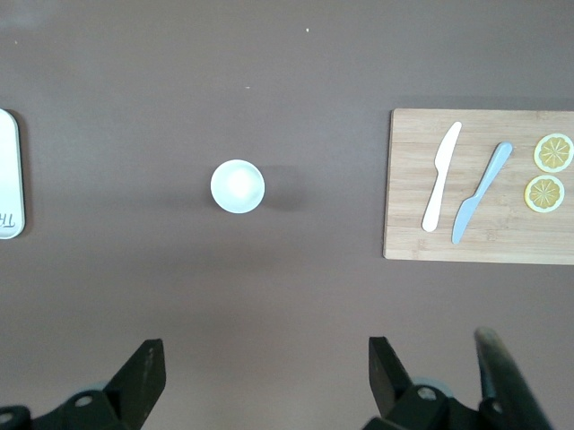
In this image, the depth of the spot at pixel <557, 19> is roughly 0.509 m.
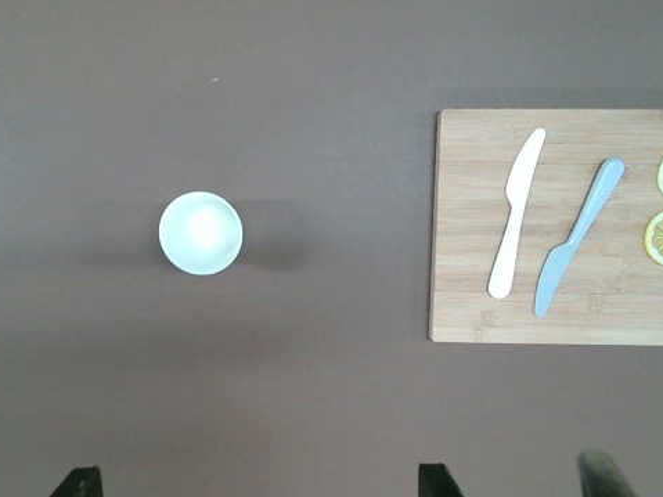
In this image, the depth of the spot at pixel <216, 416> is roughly 0.577 m.
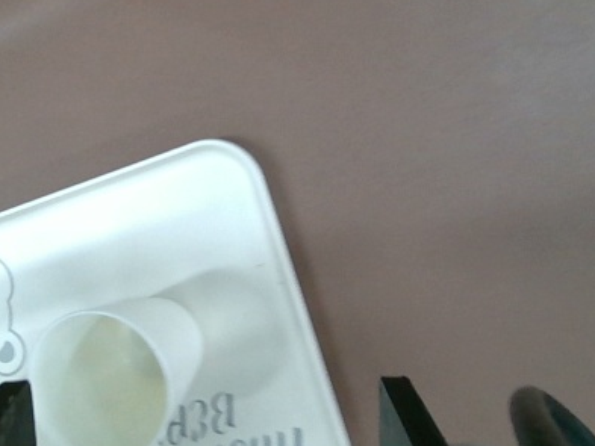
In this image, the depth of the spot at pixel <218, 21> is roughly 0.341 m.
